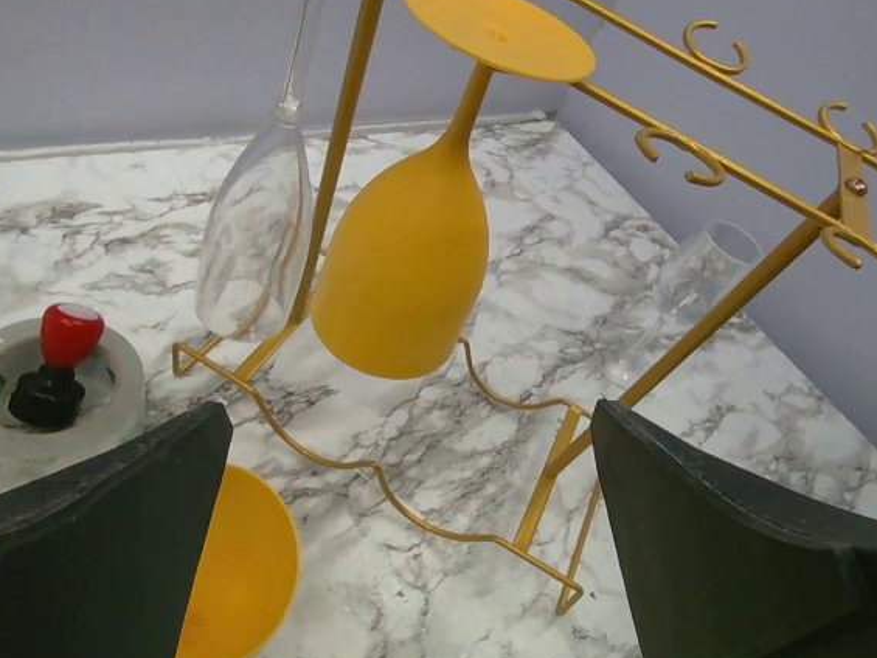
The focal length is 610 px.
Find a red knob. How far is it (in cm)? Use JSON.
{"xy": [72, 329], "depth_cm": 38.0}
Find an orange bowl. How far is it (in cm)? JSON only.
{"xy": [249, 564], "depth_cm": 27.9}
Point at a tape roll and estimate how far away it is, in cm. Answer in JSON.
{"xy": [14, 453], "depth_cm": 35.7}
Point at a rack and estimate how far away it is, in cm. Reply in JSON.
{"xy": [838, 222], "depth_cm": 23.0}
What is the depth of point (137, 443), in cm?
11.4
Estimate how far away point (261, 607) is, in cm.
26.5
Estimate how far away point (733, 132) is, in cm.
77.8
